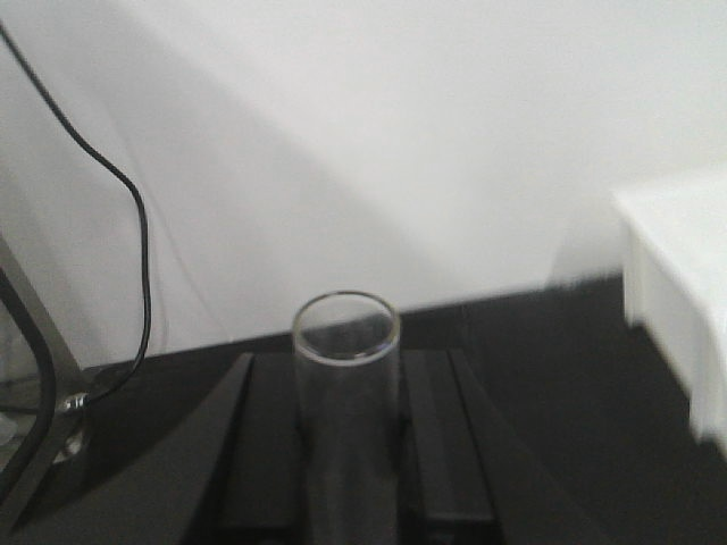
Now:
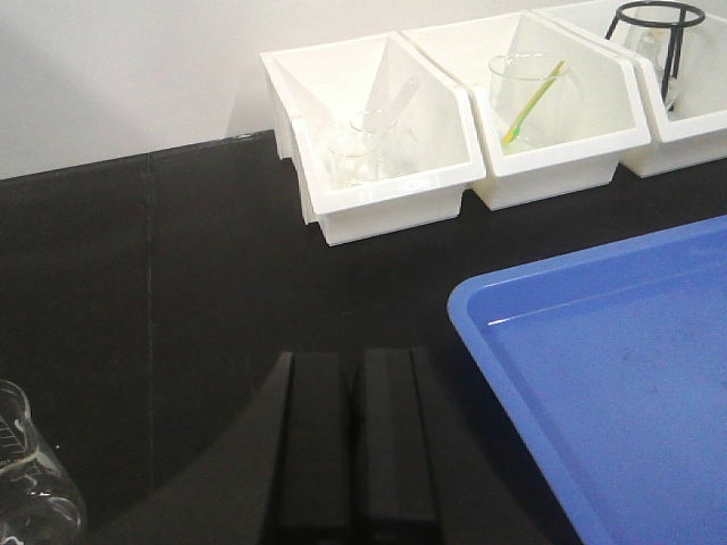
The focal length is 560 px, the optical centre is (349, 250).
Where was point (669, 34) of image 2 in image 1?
out of view
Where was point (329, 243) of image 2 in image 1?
out of view
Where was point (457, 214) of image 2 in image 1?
out of view
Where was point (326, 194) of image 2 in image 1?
out of view
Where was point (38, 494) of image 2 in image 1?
out of view
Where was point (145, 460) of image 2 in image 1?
out of view
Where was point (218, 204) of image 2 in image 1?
[558, 382]
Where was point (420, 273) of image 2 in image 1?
out of view
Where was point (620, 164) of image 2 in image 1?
out of view
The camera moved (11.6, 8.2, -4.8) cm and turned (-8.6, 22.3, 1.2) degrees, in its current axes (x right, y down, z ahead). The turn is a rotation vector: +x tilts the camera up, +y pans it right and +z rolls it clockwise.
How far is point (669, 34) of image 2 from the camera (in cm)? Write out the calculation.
In image 1: out of view, so can't triangulate
Depth: about 54.0 cm
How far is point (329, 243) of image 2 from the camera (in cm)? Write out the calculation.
In image 1: out of view, so can't triangulate
Depth: about 50.9 cm
